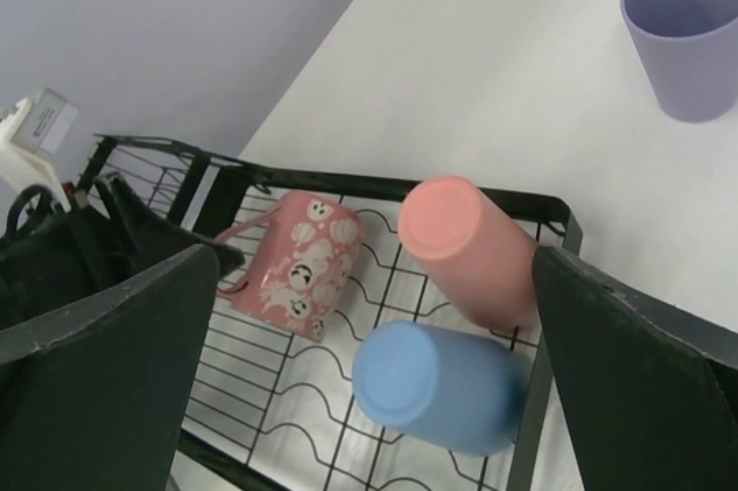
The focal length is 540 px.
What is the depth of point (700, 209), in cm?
41.4
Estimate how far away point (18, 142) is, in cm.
32.0
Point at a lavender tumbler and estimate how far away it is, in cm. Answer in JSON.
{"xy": [692, 2], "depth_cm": 40.6}
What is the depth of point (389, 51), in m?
0.667
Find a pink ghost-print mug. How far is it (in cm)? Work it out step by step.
Position in the image: (292, 284)
Edge pixels: (258, 318), (307, 194)
Size in the image = √((307 - 258)² + (318 - 194)²) = 133 px
True size ≈ 11.2 cm
Distance from the camera = focal length · true size / size in the image = 540 · 11.2 / 133 = 45.5 cm
